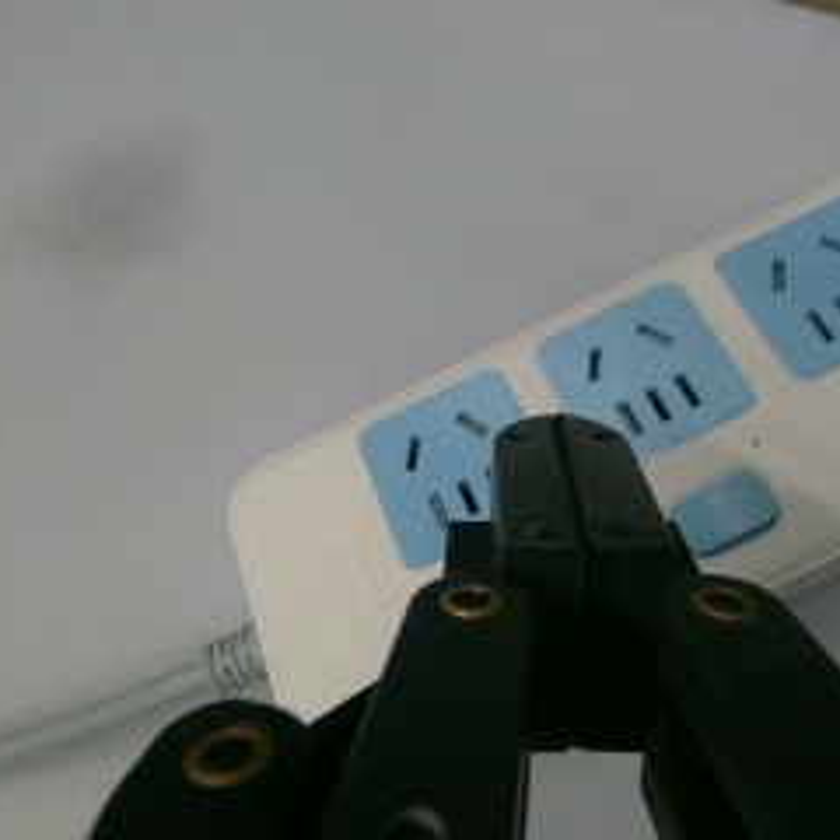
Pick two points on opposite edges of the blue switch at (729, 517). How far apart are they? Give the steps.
Physical size ≈ 1.2 cm
Edges: (712, 483), (741, 542)
Size in pixels = sqrt((741 - 712)^2 + (542 - 483)^2) = 66 px
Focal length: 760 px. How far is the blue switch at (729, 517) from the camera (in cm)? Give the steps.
Distance = focal length * physical size / size in pixels = 760 * 1.2 / 66 = 13.8 cm
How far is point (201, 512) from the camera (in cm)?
19.6
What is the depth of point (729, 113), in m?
0.210
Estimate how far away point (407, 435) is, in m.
0.160
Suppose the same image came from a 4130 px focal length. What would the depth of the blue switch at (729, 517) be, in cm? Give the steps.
Distance = focal length * physical size / size in pixels = 4130 * 1.2 / 66 = 75.1 cm
